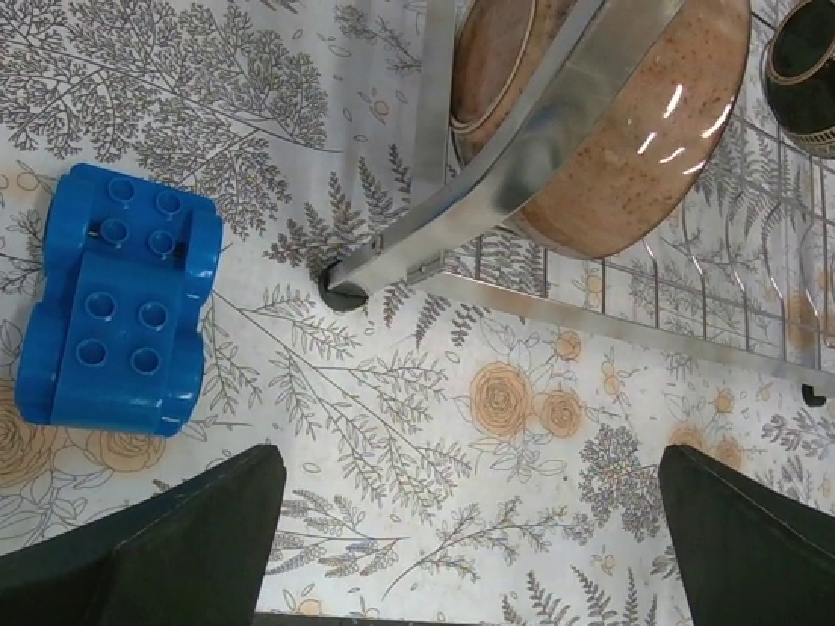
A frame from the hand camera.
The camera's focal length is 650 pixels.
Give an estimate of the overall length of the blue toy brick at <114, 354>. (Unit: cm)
The longest side of the blue toy brick at <114, 354> is approximately 9.3 centimeters.
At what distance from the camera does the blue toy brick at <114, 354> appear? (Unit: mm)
The blue toy brick at <114, 354> is at a depth of 215 millimeters.
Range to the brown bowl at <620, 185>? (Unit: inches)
The brown bowl at <620, 185> has a depth from the camera of 8.7 inches.
